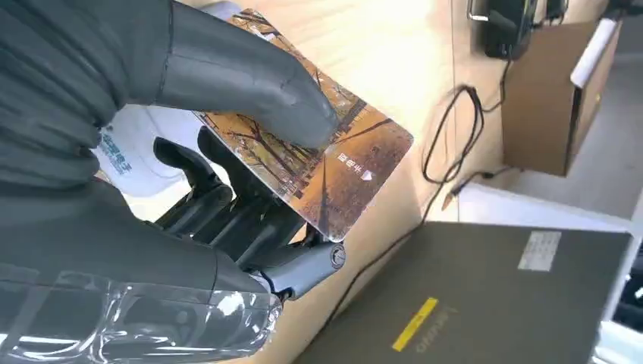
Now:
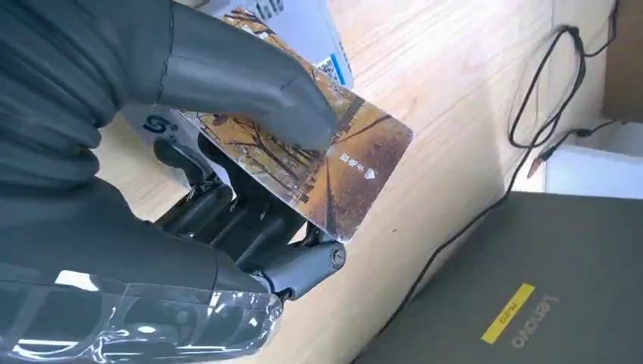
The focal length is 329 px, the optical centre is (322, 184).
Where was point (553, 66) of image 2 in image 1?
[457, 117]
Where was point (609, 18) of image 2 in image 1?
[500, 85]
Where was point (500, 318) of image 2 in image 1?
[408, 328]
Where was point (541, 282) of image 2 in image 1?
[445, 297]
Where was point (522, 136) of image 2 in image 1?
[435, 173]
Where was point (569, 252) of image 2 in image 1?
[466, 269]
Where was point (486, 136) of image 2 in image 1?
[402, 170]
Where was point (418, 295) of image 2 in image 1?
[342, 314]
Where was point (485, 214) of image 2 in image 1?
[404, 240]
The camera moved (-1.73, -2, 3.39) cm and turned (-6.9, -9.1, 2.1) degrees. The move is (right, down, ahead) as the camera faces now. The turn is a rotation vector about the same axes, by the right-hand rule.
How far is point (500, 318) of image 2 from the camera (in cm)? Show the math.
Same point in image 1: (408, 328)
Lens distortion: small
Corrected for the turn = (408, 328) rotated by (6.9, 9.1, -2.1) degrees = (466, 285)
Parallax in x = 466 − 500 = -34 px
Pixels from centre = 466 − 322 = 144 px
Depth = (focal length × move right − pixels from centre × move ahead) / parallax = (329 × (-1.73) − 144 × 3.39) / (-34) = (-569.17 − 488.16) / (-34) = -1057.33 / (-34) = 31.1 cm
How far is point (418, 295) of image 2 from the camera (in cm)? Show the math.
Same point in image 1: (342, 314)
Lens distortion: small
Corrected for the turn = (342, 314) rotated by (6.9, 9.1, -2.1) degrees = (398, 271)
Parallax in y = 271 − 295 = -24 px
Pixels from centre = 271 − 184 = 87 px
Depth = (focal length × move down − pixels from centre × move ahead) / parallax = (329 × (-2) − 87 × 3.39) / (-24) = (-658 − 294.93) / (-24) = -952.93 / (-24) = 39.7 cm
